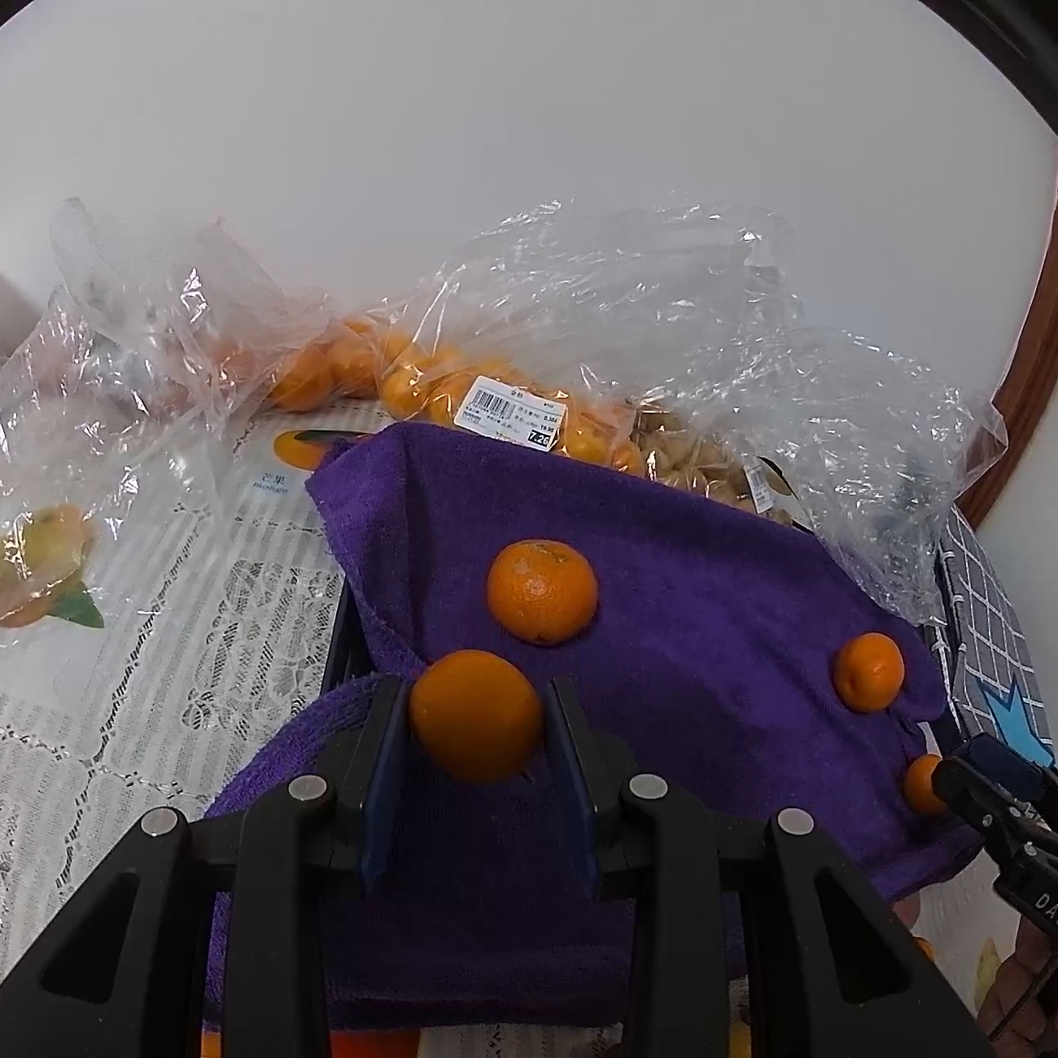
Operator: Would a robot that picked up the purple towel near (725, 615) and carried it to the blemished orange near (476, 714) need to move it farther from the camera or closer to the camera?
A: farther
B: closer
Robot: B
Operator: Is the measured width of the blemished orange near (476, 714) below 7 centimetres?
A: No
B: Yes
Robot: B
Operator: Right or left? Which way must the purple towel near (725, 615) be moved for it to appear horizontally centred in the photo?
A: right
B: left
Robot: B
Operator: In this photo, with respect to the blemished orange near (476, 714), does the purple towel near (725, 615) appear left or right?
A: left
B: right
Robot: B
